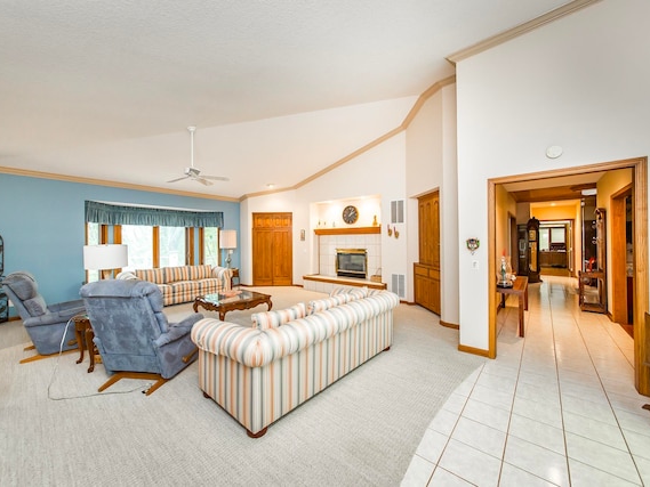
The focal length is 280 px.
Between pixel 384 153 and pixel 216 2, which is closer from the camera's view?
pixel 216 2

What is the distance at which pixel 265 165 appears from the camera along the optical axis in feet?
20.5

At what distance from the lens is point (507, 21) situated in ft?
9.39

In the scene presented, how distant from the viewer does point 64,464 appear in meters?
1.67

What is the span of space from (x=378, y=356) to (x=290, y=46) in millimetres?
3447

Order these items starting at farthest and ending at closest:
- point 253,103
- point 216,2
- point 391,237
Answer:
point 391,237
point 253,103
point 216,2

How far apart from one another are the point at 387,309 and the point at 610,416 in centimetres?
192

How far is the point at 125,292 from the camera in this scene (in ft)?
7.87

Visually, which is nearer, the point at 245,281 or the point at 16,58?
the point at 16,58

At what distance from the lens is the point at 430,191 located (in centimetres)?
493

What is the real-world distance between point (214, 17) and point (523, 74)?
3.13 m

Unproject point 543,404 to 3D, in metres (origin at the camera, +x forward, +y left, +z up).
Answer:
(2.38, -1.81, -1.34)

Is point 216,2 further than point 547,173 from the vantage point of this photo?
No

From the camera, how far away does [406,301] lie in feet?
19.4

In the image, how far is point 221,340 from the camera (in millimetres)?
2065

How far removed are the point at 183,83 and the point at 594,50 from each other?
13.4ft

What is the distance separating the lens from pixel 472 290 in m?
3.40

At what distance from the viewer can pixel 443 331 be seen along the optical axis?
4201 millimetres

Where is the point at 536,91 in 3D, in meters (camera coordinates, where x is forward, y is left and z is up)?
(2.99, -2.20, 1.59)

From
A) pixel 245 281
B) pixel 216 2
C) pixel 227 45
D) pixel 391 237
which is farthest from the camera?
pixel 245 281

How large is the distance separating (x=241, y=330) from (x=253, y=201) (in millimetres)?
6827

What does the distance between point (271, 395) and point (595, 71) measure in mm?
4080

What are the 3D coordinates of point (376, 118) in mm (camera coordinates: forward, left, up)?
(5070, -920, 2278)
